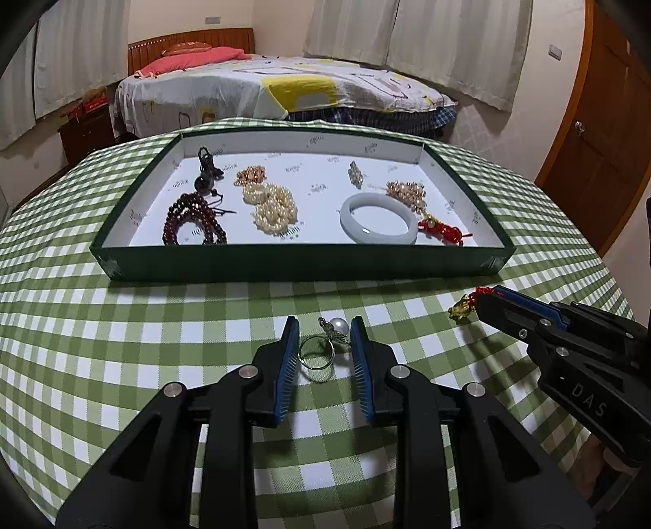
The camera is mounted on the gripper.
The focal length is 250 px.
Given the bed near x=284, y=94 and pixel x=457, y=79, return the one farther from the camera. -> It's pixel x=457, y=79.
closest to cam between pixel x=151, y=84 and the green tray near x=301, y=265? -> The nearer one is the green tray near x=301, y=265.
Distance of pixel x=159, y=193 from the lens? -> That's 21.4 centimetres.
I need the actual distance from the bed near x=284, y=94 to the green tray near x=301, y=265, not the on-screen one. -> Just about 47.0 centimetres.
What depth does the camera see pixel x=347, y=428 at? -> That's 10.6 centimetres.
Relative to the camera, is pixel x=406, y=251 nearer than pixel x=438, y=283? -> yep
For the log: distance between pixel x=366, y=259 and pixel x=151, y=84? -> Around 134.9 centimetres.
